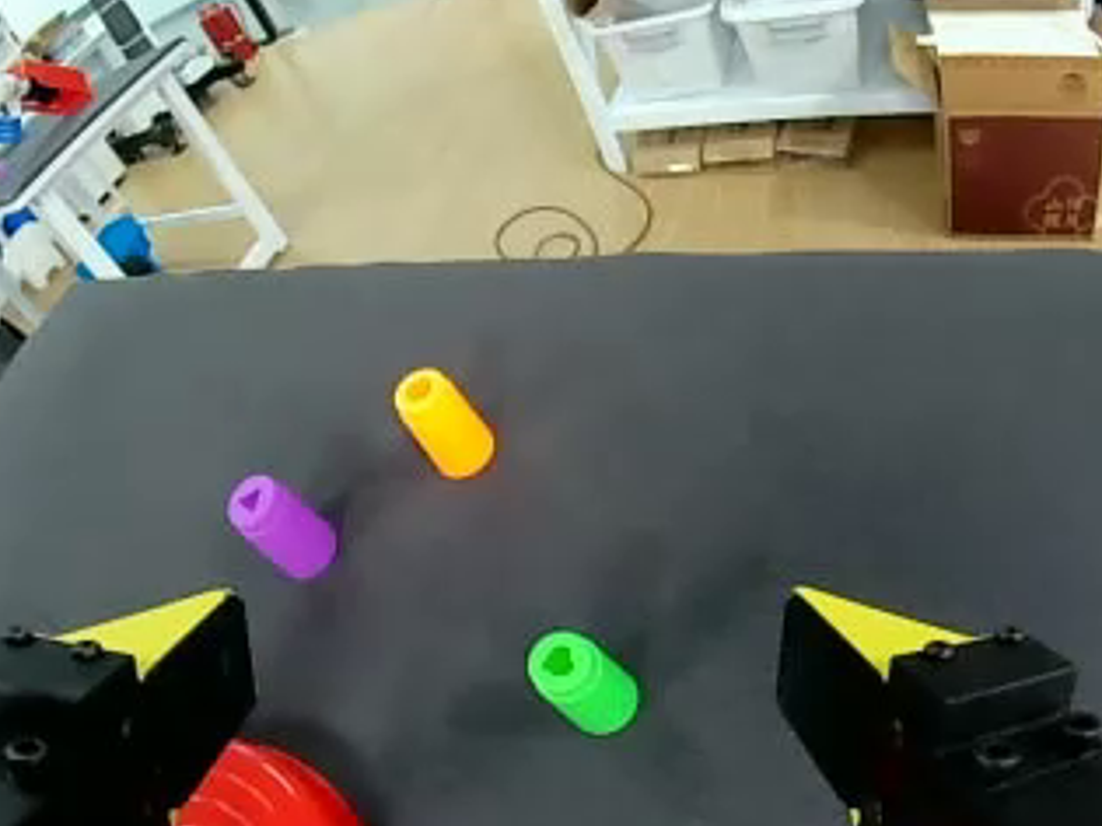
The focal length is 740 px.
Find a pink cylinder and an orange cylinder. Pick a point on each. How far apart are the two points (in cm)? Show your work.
Pink cylinder: pixel (295, 540), depth ≈ 35.3 cm
Orange cylinder: pixel (446, 421), depth ≈ 35.7 cm
Offset across the image ≈ 10.0 cm
Depth offset = 35.7 - 35.3 = 0.4 cm
Straight-line distance = √(offset across the image² + depth offset²) = √(10.0² + 0.4²) = 10.0 cm
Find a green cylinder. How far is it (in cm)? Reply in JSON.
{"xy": [568, 666], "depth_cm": 24.4}
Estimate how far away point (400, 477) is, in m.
0.392
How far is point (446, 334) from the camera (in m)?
0.457
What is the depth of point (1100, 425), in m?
0.255
